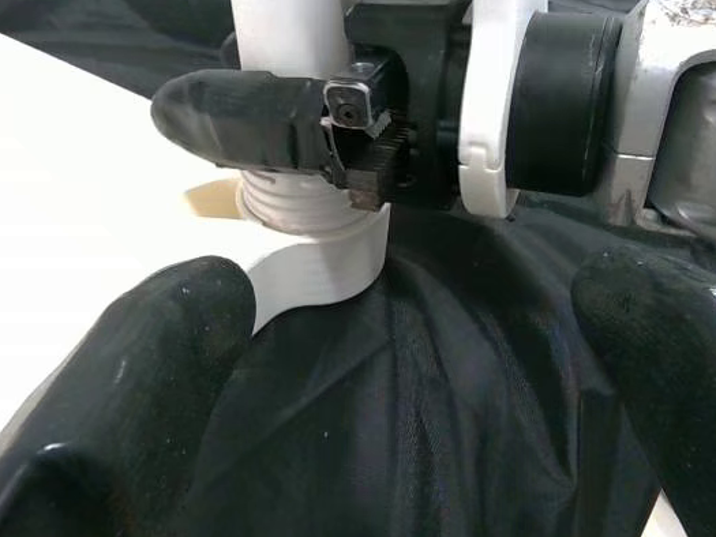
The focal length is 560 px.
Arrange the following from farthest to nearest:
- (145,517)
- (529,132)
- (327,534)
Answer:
(327,534) > (529,132) > (145,517)

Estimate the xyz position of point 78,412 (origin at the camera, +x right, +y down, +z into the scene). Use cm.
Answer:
(-2.9, 1.5, 5.8)

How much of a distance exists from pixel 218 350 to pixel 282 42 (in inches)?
3.49

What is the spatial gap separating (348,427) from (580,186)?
10.5 centimetres

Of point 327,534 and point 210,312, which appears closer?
point 210,312

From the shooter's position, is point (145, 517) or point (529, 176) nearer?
point (145, 517)

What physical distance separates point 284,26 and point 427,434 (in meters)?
0.127

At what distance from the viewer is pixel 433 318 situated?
0.207 meters

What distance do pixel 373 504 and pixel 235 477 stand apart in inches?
1.67

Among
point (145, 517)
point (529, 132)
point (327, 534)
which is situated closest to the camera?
point (145, 517)

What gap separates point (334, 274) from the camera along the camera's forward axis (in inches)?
7.79

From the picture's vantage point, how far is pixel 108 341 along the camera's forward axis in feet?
0.219

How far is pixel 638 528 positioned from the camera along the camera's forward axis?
0.543 ft

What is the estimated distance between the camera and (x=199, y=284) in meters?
0.084

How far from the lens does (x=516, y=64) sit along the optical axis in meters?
0.115

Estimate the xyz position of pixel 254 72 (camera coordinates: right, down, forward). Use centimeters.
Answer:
(-2.7, -5.0, 14.0)

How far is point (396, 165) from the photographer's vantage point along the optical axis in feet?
0.431

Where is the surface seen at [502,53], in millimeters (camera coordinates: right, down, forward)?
(30, -45, 112)

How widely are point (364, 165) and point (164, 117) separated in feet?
0.209

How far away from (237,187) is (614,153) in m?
0.133

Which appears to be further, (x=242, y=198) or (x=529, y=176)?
(x=242, y=198)

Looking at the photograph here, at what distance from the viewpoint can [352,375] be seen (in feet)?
0.631

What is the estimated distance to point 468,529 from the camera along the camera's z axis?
15.9 centimetres
